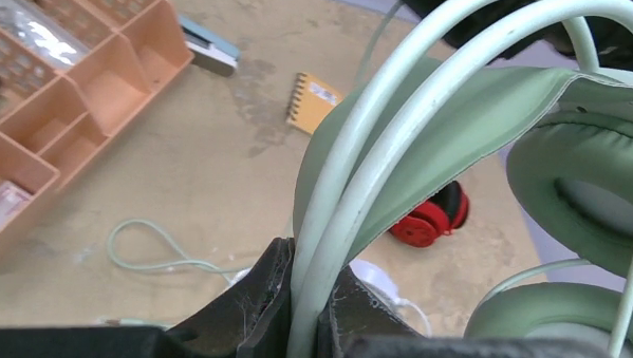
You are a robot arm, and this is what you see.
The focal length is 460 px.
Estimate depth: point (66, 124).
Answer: ~46.4 centimeters
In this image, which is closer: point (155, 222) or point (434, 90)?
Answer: Point (434, 90)
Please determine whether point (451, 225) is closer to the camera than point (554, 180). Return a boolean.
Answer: False
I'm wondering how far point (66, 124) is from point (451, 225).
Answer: ~50.6 centimeters
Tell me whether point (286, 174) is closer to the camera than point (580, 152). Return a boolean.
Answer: False
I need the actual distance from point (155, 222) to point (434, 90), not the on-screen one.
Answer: ~46.7 centimeters
